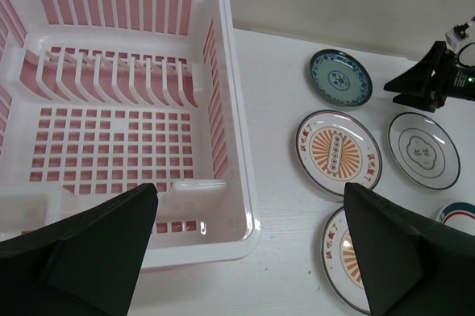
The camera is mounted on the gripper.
Question: Is the pink dish rack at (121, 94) to the gripper's left or to its right? Format: JSON
Answer: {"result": "left"}

Question: remaining TCP advance to the pink dish rack, in mm? Format: JSON
Answer: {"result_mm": 285}

